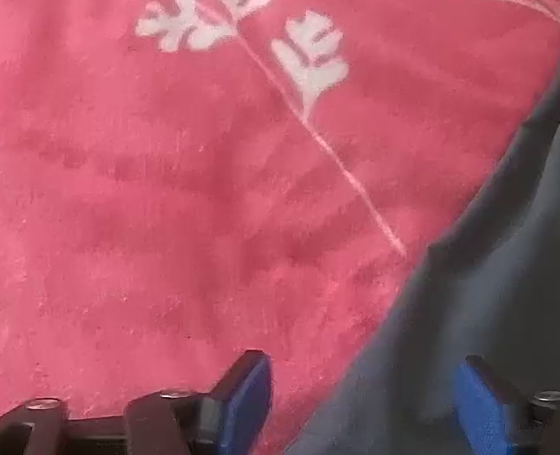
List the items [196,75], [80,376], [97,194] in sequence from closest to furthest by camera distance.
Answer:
1. [80,376]
2. [97,194]
3. [196,75]

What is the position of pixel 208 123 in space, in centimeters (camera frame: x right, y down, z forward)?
(-2.9, -4.1, 24.4)

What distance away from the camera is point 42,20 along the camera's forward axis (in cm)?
24.5

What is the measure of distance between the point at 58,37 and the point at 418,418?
0.689 feet

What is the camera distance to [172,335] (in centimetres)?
20.6

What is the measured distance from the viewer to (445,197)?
10.14 inches

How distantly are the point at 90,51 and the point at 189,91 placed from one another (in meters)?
0.047

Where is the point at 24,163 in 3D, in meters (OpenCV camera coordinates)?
(-0.097, -0.024, 0.217)

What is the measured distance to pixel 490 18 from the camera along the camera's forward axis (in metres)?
0.317

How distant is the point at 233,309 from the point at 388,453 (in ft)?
0.241

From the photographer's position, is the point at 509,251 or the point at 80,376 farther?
the point at 509,251

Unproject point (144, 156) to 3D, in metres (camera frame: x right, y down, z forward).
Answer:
(-0.053, -0.027, 0.231)

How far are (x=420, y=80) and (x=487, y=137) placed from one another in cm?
4.2

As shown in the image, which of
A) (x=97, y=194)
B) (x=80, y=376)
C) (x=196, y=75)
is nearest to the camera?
(x=80, y=376)

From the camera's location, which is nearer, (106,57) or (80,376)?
(80,376)

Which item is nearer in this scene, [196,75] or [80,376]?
[80,376]

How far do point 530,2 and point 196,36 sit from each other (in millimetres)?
213

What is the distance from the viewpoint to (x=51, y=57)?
0.239 metres

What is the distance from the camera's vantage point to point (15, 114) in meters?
0.224

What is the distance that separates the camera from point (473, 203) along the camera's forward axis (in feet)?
0.827

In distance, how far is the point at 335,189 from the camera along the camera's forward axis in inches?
9.73

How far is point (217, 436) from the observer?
0.324 ft

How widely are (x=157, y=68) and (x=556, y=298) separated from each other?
0.191 metres
